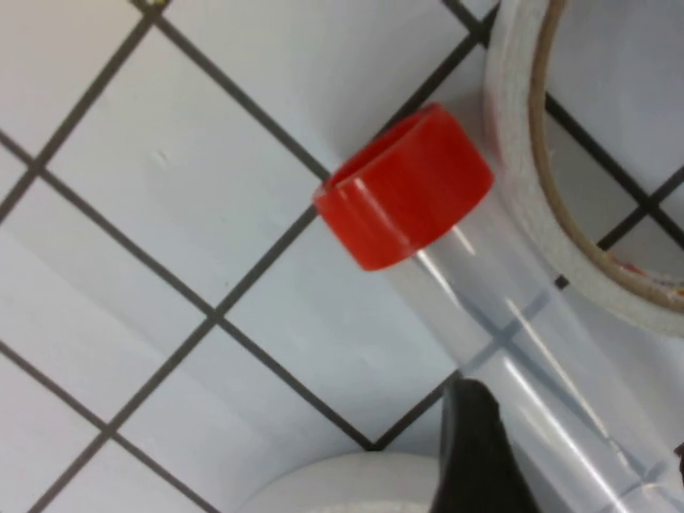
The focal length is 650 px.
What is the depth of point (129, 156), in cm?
13.0
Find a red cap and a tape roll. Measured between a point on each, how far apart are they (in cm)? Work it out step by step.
Red cap: at (417, 181), depth ≈ 10.6 cm
Tape roll: at (647, 301), depth ≈ 11.5 cm
Offset in the image plane ≈ 4.6 cm
Depth offset = 11.5 - 10.6 = 0.9 cm
Distance = √(offset in the image plane² + depth offset²) = √(4.6² + 0.9²) = 4.7 cm
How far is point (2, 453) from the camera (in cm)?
15.1
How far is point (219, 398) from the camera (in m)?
0.144
